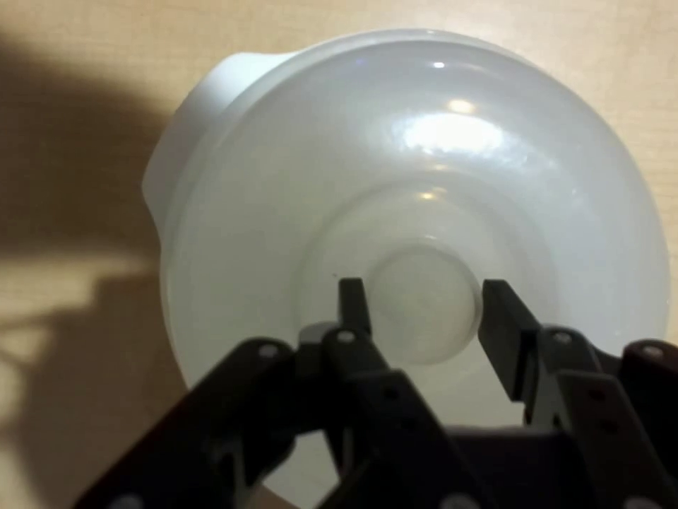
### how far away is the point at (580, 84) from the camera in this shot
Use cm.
30.3 cm

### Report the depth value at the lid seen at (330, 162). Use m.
0.177 m

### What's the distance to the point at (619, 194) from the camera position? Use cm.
18.5 cm

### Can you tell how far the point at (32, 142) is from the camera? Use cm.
29.6 cm

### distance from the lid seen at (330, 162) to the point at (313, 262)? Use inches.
1.4 in

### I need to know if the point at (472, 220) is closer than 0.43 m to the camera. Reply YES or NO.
YES

